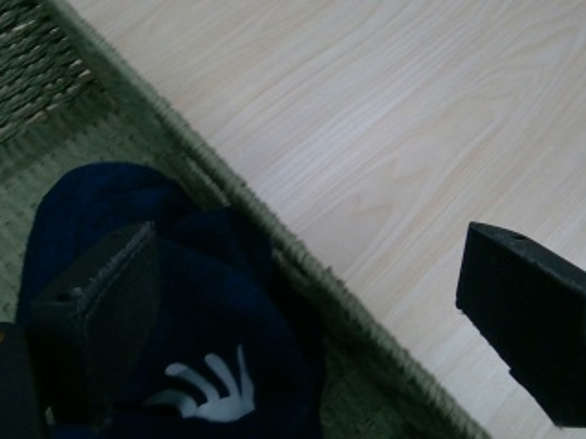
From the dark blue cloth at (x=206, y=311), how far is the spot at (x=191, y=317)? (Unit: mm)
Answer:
Around 6 millimeters
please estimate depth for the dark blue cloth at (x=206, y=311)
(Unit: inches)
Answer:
Around 5.7 inches
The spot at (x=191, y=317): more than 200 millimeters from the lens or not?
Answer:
Nope
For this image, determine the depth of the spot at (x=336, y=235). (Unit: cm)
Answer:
Around 27.6 centimeters
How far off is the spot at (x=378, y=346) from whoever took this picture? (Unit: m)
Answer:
Around 0.141 meters
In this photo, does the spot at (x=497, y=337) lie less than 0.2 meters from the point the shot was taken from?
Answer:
Yep
